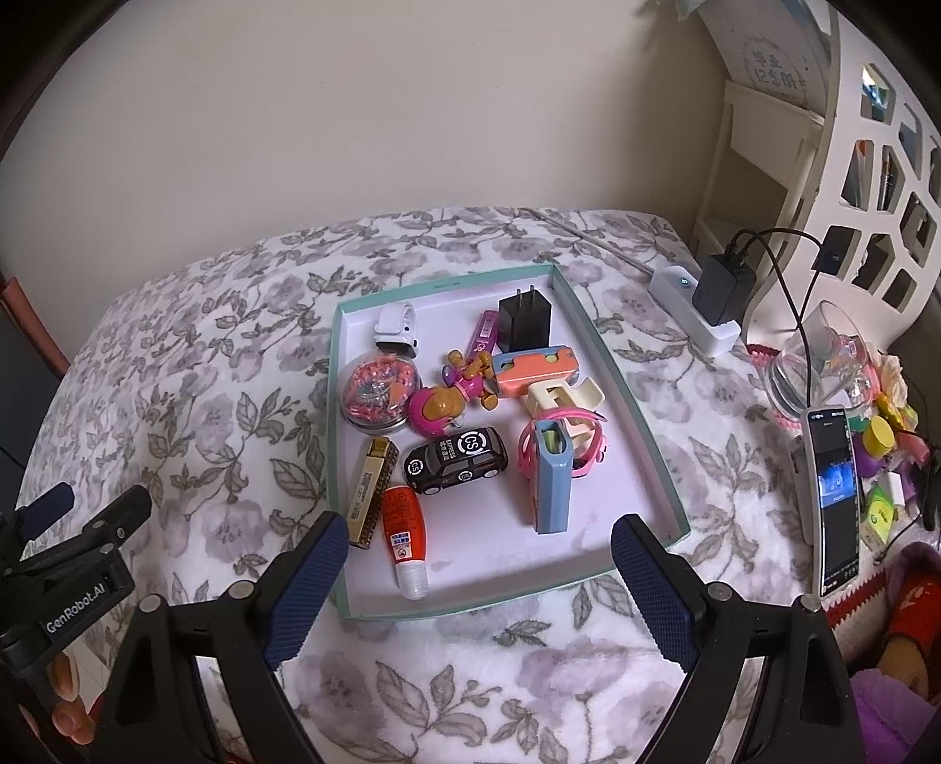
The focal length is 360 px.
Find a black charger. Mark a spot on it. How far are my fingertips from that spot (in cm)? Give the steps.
Where the fingertips would meet: at (480, 513), depth ≈ 12.9 cm
Black charger: at (523, 324), depth ≈ 28.7 cm
Ahead = object depth - fingertip depth = 28.7 - 12.9 = 15.8 cm
Right of the fingertips ≈ 3.6 cm
Down from the fingertips ≈ -11.0 cm
Distance = sqrt(ahead^2 + right^2 + down^2) = sqrt(15.8^2 + 3.6^2 + (-11.0)^2) = 19.6 cm
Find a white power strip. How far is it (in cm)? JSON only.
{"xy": [693, 306], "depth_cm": 31.8}
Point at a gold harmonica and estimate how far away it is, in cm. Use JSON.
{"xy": [371, 491], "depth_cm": 23.7}
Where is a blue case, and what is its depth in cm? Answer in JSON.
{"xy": [552, 488], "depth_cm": 19.4}
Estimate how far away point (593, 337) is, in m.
0.304
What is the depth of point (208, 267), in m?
0.504
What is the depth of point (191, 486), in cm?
26.8
